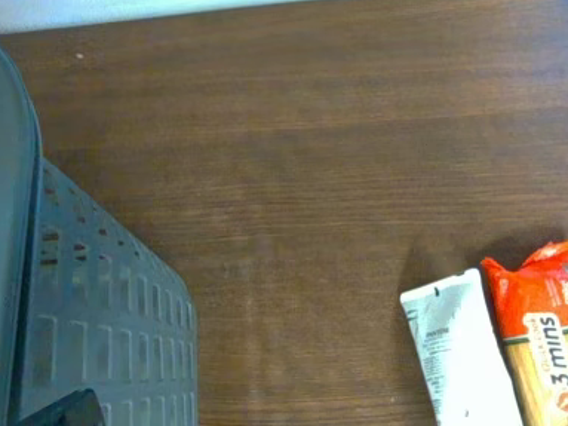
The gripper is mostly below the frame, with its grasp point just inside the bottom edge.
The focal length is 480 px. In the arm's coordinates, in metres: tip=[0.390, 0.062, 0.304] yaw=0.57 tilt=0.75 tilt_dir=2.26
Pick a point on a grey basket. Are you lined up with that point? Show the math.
Grey basket: at (31, 307)
Spot straight below the gripper: (381, 392)
Offset right in the image: about -0.101 m
Offset up in the image: about 0.026 m
Image right, in the arm's axes = (cos(yaw), sin(yaw)) = (cos(0.57), sin(0.57)) = (0.842, 0.540)
Image up, in the arm's axes = (-sin(yaw), cos(yaw)) = (-0.540, 0.842)
Move = offset right * image right + offset up * image up = -0.101 * (0.842, 0.540) + 0.026 * (-0.540, 0.842) = (-0.099, -0.033) m
Target = tip + move = (0.390, 0.062) + (-0.099, -0.033) = (0.291, 0.029) m
Length of the move = sqrt((-0.099)^2 + (-0.033)^2) = 0.104 m
Lined up (within 0.02 m)? 0.104 >= 0.02, so no
